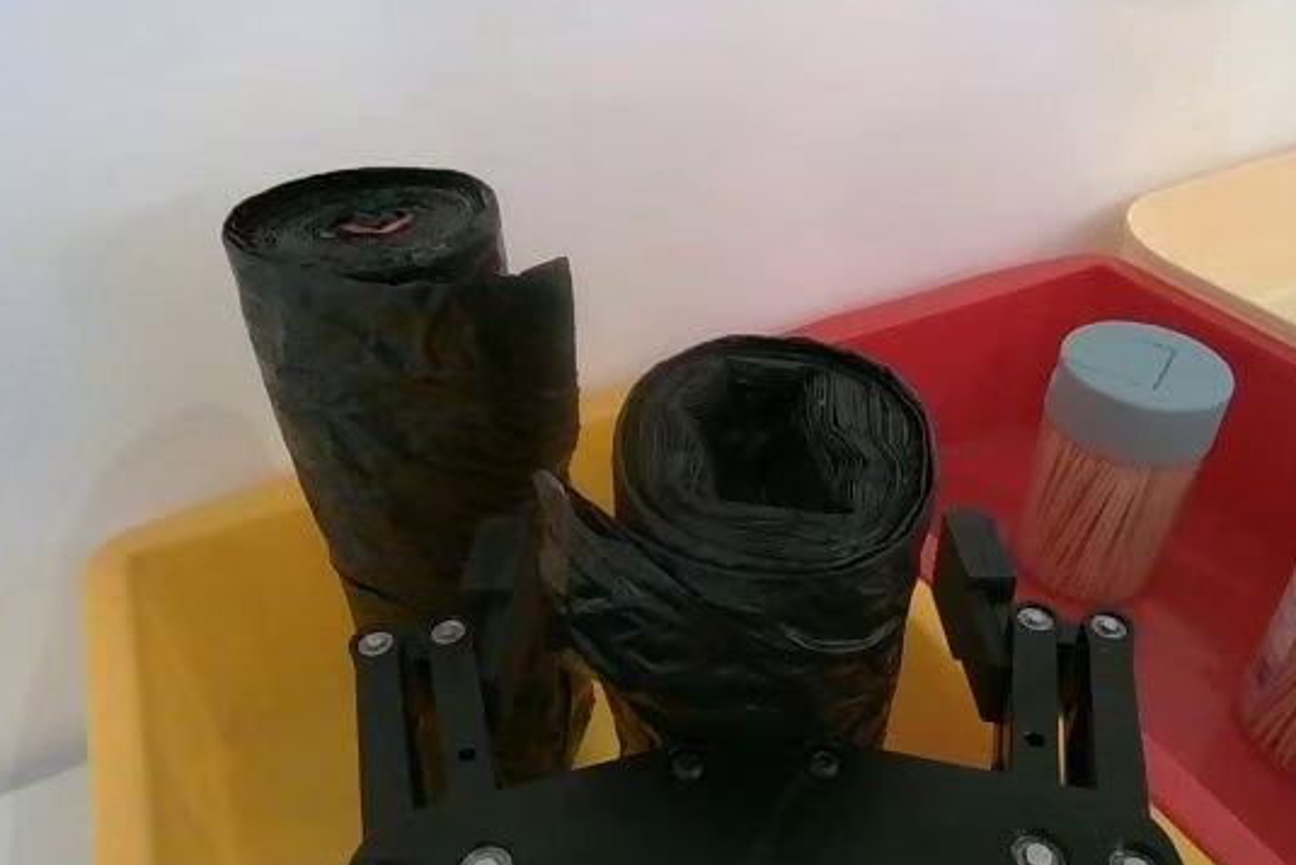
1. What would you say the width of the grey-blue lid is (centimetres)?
5
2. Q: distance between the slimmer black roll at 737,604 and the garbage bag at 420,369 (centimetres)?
7
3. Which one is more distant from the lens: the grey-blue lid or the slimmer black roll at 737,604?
grey-blue lid
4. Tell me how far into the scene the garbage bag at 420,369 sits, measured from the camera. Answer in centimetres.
16
